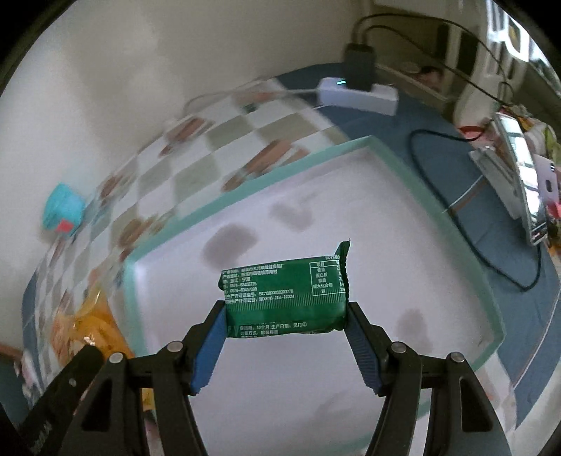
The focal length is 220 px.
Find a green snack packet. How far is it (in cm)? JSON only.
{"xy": [302, 295], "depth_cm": 10.9}
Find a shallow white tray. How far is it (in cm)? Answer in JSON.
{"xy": [293, 393], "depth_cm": 14.1}
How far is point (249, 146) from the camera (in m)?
0.25
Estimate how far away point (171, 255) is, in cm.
20.6
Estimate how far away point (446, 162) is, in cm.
19.5
